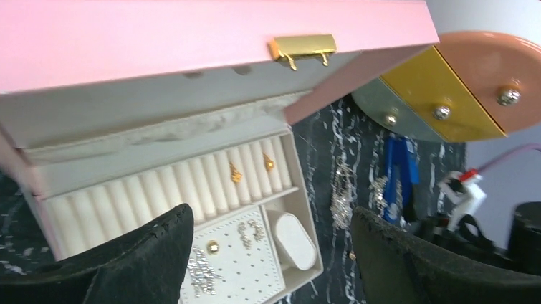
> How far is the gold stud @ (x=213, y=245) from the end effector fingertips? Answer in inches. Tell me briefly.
Something like 6.2 in.
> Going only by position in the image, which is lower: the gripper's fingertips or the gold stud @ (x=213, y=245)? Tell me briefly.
The gold stud @ (x=213, y=245) is lower in the image.
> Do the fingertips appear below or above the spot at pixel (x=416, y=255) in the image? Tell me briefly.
The fingertips appear above the spot at pixel (x=416, y=255) in the image.
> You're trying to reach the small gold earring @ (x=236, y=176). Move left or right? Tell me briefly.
Left, no doubt.
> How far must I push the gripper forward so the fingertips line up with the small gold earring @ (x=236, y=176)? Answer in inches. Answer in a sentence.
It's 4.4 in.
